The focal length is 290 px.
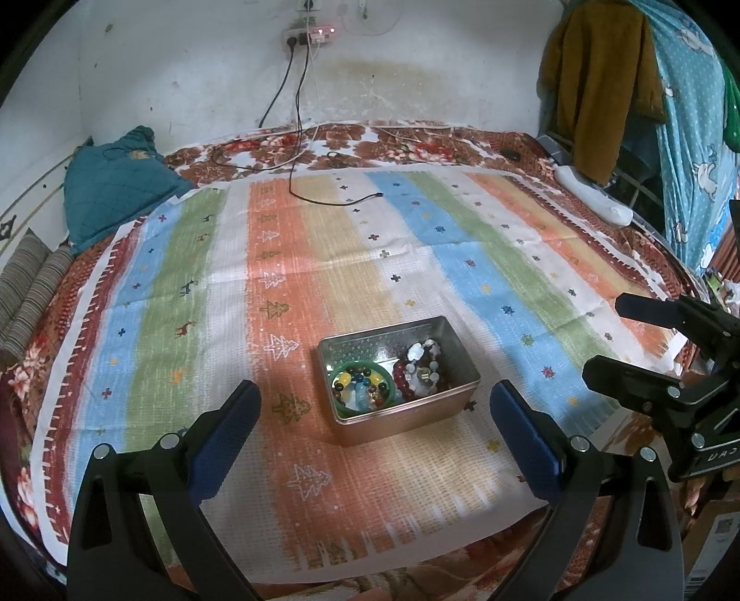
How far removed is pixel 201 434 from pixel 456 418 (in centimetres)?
27.3

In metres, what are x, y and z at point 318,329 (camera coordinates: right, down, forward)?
(-0.072, 0.031, 0.359)

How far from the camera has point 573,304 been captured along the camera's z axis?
43.4cm

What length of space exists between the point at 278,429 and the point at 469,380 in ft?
0.654

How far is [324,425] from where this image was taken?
0.270 m

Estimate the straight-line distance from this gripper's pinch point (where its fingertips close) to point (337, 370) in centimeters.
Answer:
18.3

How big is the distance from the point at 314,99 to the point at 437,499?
116.9 cm

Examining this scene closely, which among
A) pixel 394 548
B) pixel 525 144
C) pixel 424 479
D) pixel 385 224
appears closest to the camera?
pixel 394 548

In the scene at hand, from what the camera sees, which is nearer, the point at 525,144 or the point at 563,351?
the point at 563,351

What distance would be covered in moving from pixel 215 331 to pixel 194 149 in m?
0.872

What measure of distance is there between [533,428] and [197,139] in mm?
1221

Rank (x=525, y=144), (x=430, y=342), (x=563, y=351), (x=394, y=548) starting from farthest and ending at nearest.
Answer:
(x=525, y=144), (x=563, y=351), (x=430, y=342), (x=394, y=548)

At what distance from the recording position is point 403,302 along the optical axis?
40.8 cm

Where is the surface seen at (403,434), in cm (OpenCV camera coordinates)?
(3.0, 13.4, 27.3)

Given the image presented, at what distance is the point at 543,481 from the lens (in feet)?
0.201

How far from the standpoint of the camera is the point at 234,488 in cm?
20.4

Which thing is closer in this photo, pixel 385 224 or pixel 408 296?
pixel 408 296

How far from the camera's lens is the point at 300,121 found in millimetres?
889

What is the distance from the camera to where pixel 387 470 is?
0.786 ft

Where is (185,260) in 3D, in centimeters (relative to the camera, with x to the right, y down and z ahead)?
(-34.7, -8.1, 43.3)

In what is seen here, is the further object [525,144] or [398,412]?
[525,144]

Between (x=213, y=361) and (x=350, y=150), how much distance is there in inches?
31.46

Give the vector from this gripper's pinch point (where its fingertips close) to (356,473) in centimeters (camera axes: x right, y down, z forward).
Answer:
(-1.7, 12.5, 10.5)

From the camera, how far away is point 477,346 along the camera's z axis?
1.165ft

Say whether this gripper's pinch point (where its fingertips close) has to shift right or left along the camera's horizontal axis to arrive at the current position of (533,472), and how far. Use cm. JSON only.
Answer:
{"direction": "right", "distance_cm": 5.0}

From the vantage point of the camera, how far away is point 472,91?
3.072ft

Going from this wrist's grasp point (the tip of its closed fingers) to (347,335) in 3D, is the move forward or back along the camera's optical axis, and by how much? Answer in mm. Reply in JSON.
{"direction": "forward", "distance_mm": 150}
